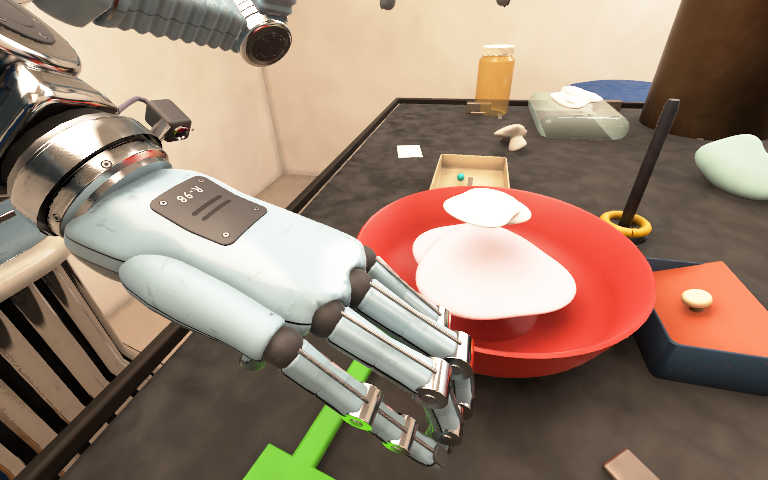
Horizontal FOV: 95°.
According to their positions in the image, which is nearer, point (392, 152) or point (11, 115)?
point (11, 115)

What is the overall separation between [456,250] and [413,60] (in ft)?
6.88

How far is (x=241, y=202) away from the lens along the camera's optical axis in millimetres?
174

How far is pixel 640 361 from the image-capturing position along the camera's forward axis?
35.8 centimetres

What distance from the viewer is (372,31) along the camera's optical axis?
213.4 cm

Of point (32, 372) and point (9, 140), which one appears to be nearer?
point (9, 140)

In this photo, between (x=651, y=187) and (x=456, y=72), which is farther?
(x=456, y=72)

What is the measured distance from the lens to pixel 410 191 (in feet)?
2.32

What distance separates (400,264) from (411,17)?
2069 mm

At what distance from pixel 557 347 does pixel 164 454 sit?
0.37 metres

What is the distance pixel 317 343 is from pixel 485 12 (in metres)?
2.17

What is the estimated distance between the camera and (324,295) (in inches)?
5.90

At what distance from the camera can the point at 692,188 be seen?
677mm

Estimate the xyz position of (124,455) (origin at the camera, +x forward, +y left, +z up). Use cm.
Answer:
(29.8, 22.0, -18.3)

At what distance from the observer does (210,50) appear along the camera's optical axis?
195.7cm

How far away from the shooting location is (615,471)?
26.9cm

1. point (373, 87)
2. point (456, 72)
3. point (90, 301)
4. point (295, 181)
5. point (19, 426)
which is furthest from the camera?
point (295, 181)

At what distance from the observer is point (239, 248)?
152mm

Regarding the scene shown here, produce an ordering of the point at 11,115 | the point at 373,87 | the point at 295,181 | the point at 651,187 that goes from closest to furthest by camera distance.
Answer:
the point at 11,115 → the point at 651,187 → the point at 373,87 → the point at 295,181

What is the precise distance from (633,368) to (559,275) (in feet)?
0.37

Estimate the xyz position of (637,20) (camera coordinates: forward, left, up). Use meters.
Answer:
(1.810, -1.304, 1.129)

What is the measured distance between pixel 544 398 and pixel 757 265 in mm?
405

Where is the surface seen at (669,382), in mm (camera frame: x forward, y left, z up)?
(338, -274, -137)
